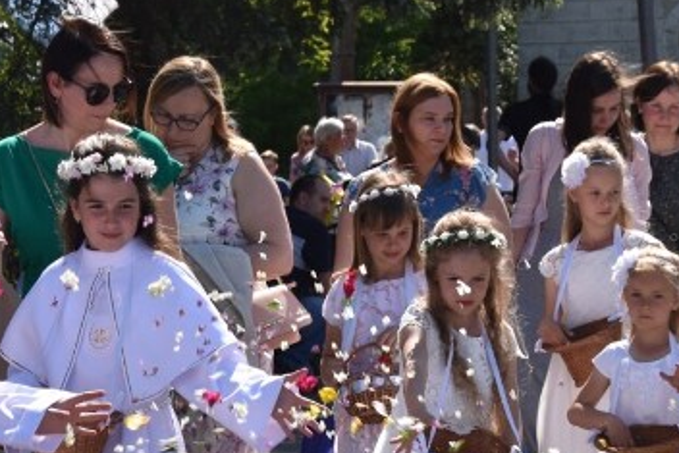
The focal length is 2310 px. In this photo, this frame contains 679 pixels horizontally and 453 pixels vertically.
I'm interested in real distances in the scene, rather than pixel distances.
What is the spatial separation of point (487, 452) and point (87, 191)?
1554mm

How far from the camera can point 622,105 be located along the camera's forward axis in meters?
10.2

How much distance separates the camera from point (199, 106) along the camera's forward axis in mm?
8554

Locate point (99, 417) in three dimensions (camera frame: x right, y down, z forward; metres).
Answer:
(-0.52, 0.41, 4.99)

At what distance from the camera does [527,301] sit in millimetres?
10572

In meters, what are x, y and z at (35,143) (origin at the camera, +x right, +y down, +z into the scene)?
(-1.00, -0.27, 7.72)

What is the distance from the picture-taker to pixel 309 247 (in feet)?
56.1

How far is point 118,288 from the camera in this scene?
6854mm

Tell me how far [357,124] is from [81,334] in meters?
14.2

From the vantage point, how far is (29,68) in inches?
620

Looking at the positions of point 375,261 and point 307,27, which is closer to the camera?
point 375,261

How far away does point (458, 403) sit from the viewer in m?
7.81

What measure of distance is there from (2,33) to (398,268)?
658 centimetres

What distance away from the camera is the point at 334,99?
2129cm

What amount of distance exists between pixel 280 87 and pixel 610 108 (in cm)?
2954

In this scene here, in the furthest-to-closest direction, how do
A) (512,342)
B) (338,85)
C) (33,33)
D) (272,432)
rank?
(338,85)
(33,33)
(512,342)
(272,432)

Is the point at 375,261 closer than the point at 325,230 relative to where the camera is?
Yes

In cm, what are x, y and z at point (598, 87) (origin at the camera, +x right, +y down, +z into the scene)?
(114, -61, 1014)

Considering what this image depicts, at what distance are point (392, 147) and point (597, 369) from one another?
1.67 metres

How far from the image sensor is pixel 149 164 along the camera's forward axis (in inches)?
274

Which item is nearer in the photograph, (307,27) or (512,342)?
(512,342)

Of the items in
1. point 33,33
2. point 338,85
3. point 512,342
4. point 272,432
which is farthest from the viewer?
point 338,85

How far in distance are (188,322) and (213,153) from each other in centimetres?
188
